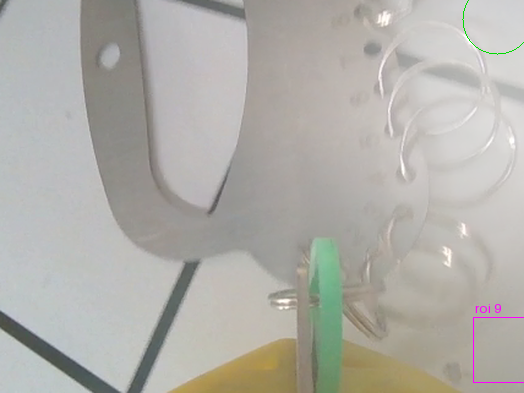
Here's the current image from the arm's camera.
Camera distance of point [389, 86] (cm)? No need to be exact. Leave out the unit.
11
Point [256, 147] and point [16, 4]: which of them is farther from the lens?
point [16, 4]
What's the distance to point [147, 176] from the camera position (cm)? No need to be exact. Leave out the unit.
13
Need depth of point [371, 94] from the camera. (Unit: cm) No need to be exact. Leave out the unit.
11
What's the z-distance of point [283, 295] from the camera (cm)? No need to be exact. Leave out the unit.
11
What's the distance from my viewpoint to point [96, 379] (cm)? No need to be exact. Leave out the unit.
12
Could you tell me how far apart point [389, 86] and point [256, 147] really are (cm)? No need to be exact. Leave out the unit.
3
